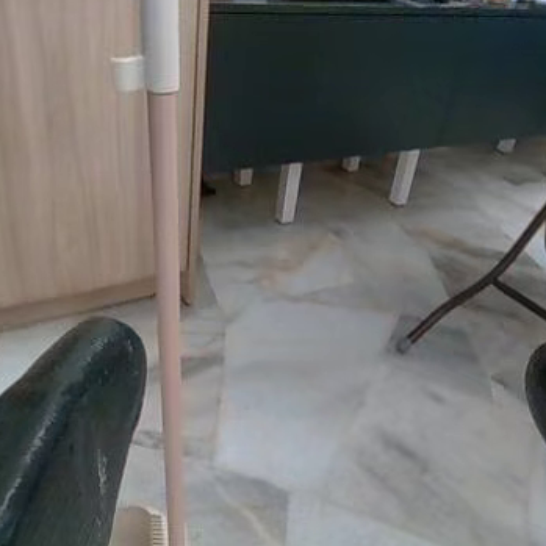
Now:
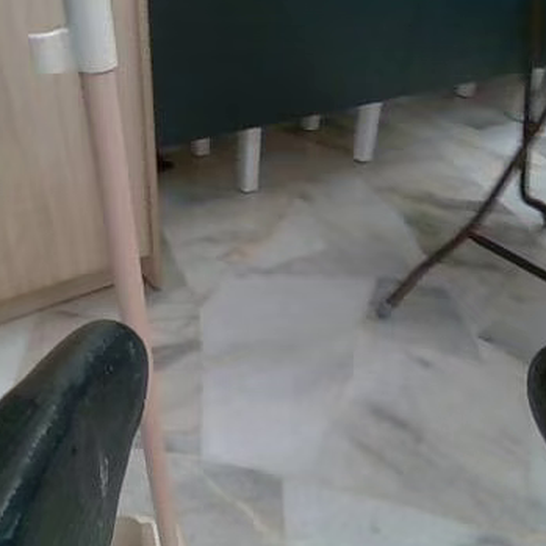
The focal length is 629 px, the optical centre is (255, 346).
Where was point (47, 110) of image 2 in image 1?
[107, 128]
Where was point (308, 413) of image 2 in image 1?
[320, 434]
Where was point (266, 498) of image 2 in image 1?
[272, 508]
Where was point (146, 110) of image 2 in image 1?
[196, 136]
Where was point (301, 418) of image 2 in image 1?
[312, 438]
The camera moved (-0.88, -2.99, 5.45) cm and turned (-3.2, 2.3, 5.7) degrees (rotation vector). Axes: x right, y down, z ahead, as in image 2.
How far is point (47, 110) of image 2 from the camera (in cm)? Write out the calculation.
Match in image 1: (107, 128)
Lens distortion: small
Corrected for the turn = (107, 128) rotated by (3.2, -2.3, -5.7) degrees = (53, 103)
Parallax in y = 103 - 110 = -7 px, too small to triangulate
Estimated depth ≈ 95.4 cm
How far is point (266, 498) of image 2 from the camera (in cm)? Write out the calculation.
Match in image 1: (272, 508)
Lens distortion: small
Corrected for the turn = (272, 508) rotated by (3.2, -2.3, -5.7) degrees = (261, 470)
Parallax in y = 470 - 498 = -28 px
Pixels from centre = 470 - 346 = 124 px
Depth = (focal length × move down - pixels from centre × move ahead) / parallax = (629 × (-2.99) - 124 × 5.45) / (-28) = (-1880.71 - 675.8) / (-28) = -2556.51 / (-28) = 91.3 cm
